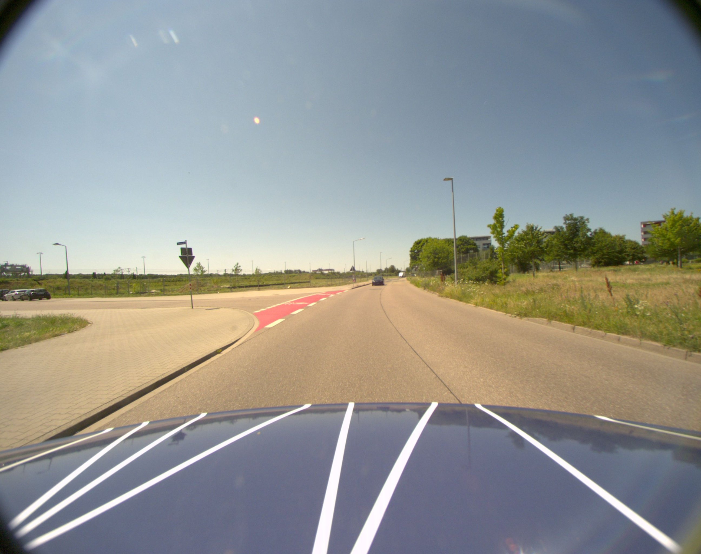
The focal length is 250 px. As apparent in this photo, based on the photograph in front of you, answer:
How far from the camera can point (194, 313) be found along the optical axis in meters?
12.6

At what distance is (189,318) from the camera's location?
35.5 feet

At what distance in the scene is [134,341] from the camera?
6720mm

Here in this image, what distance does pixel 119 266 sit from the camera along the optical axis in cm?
4859

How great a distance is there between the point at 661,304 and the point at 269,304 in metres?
16.6

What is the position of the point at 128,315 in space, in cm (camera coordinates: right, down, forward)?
(-1157, 186, 1273)

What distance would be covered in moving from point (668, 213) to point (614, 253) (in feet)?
122

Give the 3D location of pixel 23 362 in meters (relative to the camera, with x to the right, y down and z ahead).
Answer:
(-6.78, 1.71, 5.08)

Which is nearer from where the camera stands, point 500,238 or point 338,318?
point 338,318

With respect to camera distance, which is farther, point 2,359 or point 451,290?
point 451,290

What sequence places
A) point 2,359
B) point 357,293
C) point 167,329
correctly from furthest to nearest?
point 357,293 > point 167,329 > point 2,359

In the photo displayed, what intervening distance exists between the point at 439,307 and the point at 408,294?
7.83 metres

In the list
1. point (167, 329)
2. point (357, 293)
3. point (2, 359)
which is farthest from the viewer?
point (357, 293)

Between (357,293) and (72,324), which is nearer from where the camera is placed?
(72,324)

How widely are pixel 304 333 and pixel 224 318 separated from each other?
5012mm

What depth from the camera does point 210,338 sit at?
7.05 meters

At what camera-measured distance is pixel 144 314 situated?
515 inches

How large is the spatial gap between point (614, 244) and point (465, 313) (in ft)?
220

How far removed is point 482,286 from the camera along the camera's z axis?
1848 centimetres

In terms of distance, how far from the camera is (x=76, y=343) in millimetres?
6571

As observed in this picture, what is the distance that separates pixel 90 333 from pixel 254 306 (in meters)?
7.49

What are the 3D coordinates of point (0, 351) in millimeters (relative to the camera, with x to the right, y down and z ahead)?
(-7958, 1632, 5580)

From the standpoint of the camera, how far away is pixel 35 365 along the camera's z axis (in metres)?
4.87
